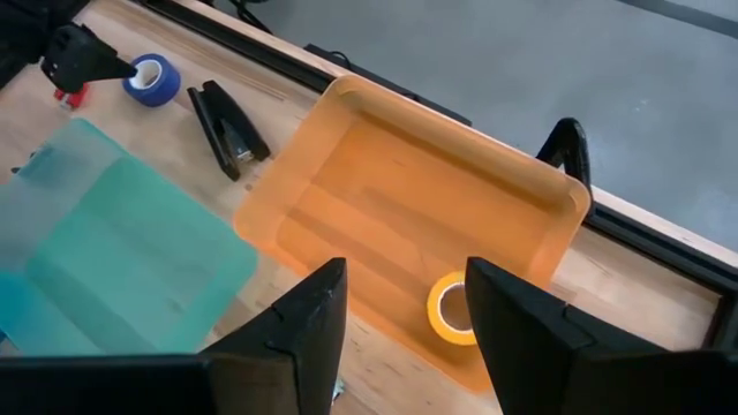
**Question:** closer to camera: point (103, 57) or point (674, 102)?
**Answer:** Point (103, 57) is closer to the camera.

**Question:** Based on this photo, what's the distance between point (703, 130) and point (618, 288)? Answer in cm.
**Answer:** Best guess: 130.3 cm.

**Question:** Quick one: depth of point (575, 256)? Answer in cm.
**Answer:** The depth is 34.8 cm.

**Question:** What's the length of the vector from point (674, 102) to point (597, 309)? Answer in cm.
**Answer:** It comes to 134.9 cm.

